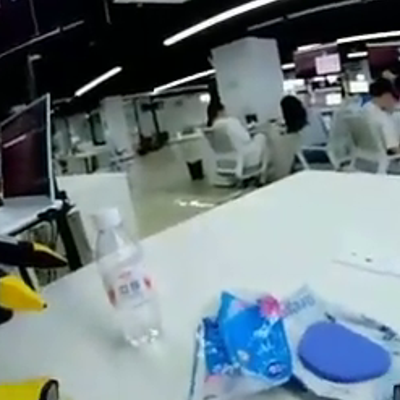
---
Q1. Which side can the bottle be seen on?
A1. left

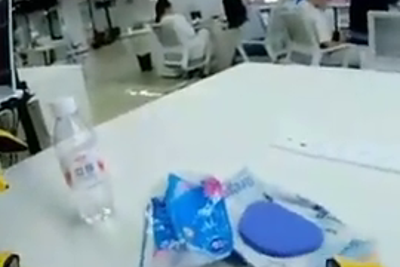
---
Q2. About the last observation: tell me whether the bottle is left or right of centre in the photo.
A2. left

